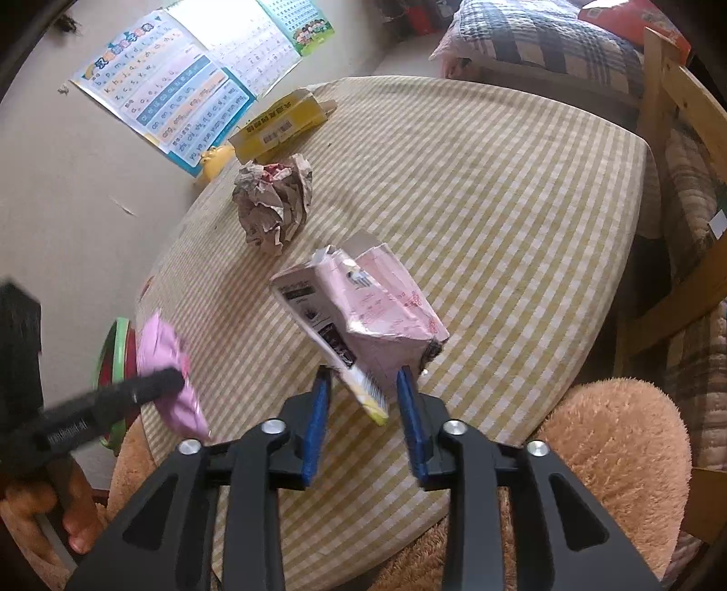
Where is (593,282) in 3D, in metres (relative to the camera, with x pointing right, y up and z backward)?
(0.123, 0.013, -0.112)

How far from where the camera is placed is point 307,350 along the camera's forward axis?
0.181 m

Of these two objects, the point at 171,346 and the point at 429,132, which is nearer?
the point at 171,346

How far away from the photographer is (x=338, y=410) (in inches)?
6.12

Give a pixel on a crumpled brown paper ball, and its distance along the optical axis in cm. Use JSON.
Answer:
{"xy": [272, 204], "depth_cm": 19.8}

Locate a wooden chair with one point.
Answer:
(657, 95)

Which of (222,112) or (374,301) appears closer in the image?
(374,301)

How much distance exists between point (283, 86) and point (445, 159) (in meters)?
1.077

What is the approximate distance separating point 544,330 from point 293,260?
185mm

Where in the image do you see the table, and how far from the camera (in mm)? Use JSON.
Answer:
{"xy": [500, 204], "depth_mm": 154}

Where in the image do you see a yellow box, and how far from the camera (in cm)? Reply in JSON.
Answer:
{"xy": [282, 122], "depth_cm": 26.9}

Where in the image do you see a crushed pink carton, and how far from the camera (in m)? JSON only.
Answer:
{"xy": [363, 313], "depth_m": 0.112}

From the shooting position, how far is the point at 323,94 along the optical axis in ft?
1.106

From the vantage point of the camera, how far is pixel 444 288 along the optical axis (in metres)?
0.154

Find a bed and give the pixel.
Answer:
[545,36]

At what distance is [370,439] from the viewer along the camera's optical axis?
0.141m

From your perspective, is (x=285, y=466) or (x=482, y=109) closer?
(x=285, y=466)

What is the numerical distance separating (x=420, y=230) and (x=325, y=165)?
0.467 feet

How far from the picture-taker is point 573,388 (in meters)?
0.106

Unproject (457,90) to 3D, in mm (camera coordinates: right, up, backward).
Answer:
(98, 225, -214)

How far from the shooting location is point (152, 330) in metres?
0.155

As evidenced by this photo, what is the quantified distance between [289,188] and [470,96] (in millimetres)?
202

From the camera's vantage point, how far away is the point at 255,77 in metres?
0.712
